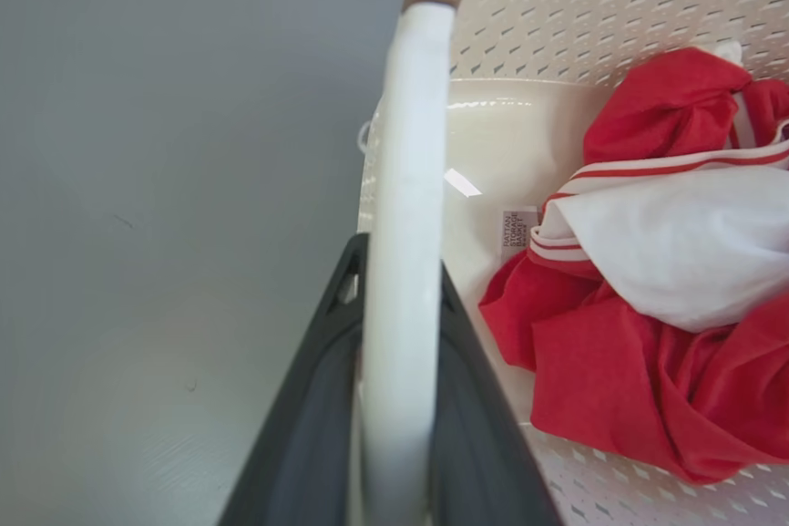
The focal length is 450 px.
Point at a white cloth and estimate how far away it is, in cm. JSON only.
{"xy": [698, 238], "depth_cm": 17.5}
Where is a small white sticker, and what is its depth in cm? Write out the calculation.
Pixel: (519, 217)
Edges: (519, 207), (519, 252)
Span in the image = 252 − 207 = 45 px
Physical span ≈ 2.4 cm
Depth = focal length × physical span ÷ span in the image = 450 × 2.4 ÷ 45 = 24.0 cm
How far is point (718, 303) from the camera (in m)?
0.18
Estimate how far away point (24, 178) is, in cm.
30.6
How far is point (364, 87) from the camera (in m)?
0.35
